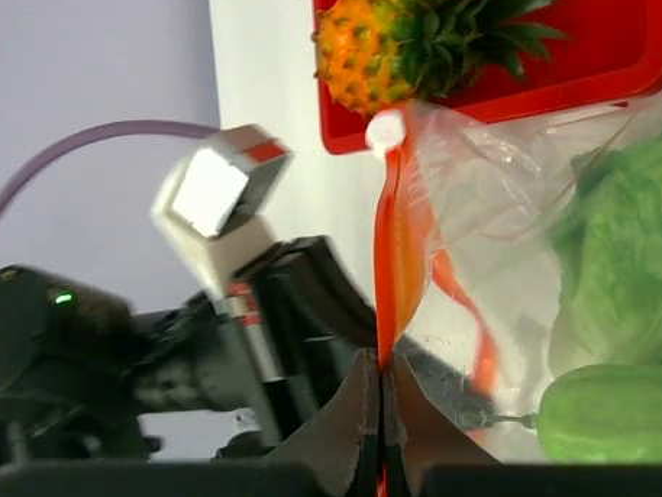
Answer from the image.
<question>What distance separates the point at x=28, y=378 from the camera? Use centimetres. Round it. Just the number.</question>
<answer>24</answer>
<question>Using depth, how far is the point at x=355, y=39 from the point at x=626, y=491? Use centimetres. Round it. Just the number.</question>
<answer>39</answer>
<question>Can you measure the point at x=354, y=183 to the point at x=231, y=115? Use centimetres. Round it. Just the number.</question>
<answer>32</answer>
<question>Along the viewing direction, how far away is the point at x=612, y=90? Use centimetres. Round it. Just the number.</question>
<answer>26</answer>
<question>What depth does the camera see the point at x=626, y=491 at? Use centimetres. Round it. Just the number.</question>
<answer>3</answer>
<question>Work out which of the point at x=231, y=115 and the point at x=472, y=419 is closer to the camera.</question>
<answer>point at x=472, y=419</answer>
